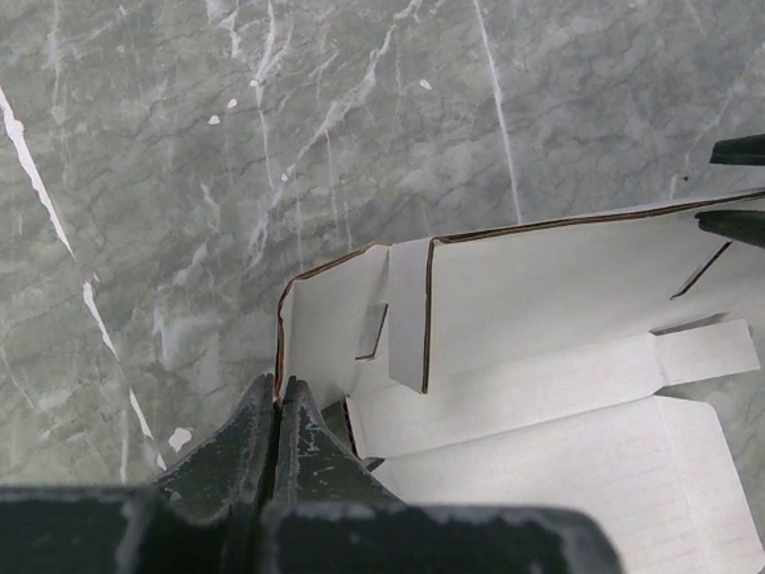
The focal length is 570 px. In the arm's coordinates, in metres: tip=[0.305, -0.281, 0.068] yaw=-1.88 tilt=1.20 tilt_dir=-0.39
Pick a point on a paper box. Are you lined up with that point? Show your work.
Paper box: at (494, 343)
Spot straight below the gripper: (259, 415)
Gap right in the image ≈ 0.077 m
Gap up in the image ≈ 0.025 m
Image right, in the arm's axes = (cos(yaw), sin(yaw)) = (cos(-1.88), sin(-1.88)) = (-0.304, -0.953)
Image up, in the arm's axes = (-sin(yaw), cos(yaw)) = (0.953, -0.304)
Move = gap right × image right + gap up × image up = 0.077 × (-0.304, -0.953) + 0.025 × (0.953, -0.304) = (0.000, -0.081) m
Goal = tip + move = (0.305, -0.281) + (0.000, -0.081) = (0.305, -0.362) m
Length of the move = √(0.000² + (-0.081)²) = 0.081 m
Lined up (within 0.02 m)? 0.081 ≥ 0.02, so no
